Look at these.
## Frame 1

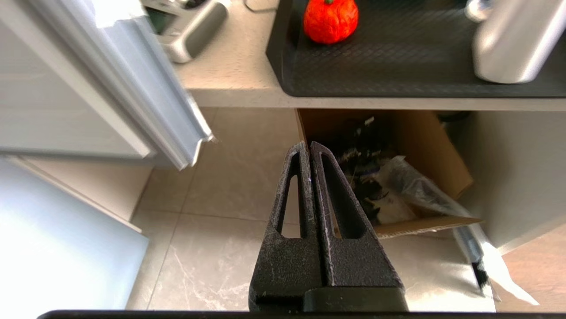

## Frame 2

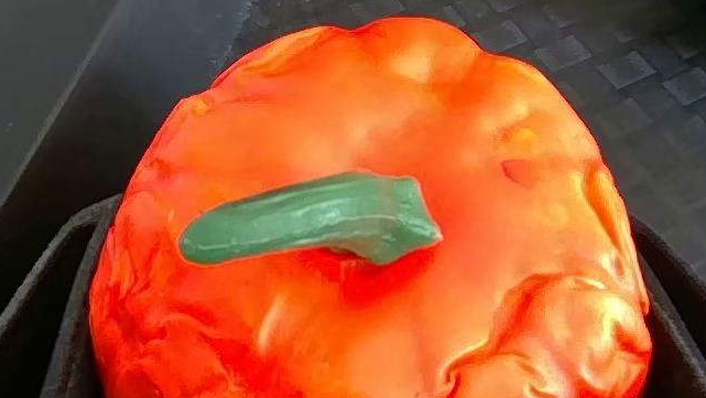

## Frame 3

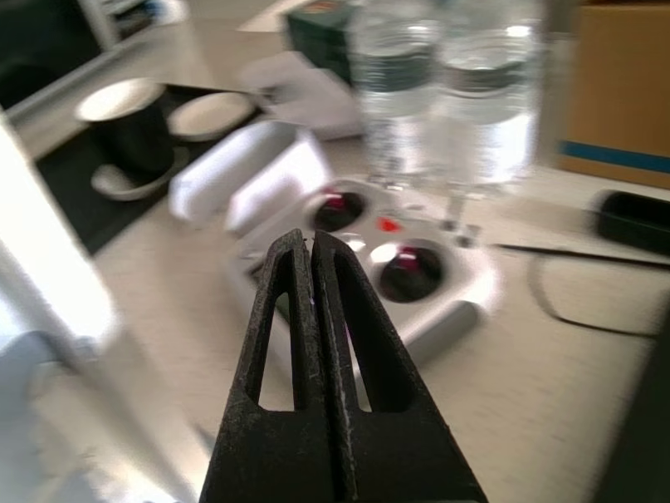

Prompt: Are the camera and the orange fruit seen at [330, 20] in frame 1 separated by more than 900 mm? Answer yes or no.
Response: No

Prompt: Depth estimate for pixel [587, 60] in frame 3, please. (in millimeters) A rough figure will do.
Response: 465

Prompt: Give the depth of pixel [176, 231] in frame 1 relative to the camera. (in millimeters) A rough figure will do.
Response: 1237

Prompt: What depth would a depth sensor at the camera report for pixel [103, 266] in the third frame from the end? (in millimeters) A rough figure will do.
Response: 952

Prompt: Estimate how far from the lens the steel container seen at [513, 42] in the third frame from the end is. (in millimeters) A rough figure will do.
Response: 315

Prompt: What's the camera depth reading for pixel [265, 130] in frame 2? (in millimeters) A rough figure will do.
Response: 92

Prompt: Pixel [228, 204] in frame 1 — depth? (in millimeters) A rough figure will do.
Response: 1270

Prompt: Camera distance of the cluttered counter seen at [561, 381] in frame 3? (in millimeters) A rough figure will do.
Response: 369

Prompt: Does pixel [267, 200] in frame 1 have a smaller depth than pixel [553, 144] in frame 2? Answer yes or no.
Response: No

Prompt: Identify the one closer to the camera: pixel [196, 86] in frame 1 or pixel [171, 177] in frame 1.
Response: pixel [196, 86] in frame 1

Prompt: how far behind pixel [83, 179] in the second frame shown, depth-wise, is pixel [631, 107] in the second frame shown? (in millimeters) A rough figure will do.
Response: 36

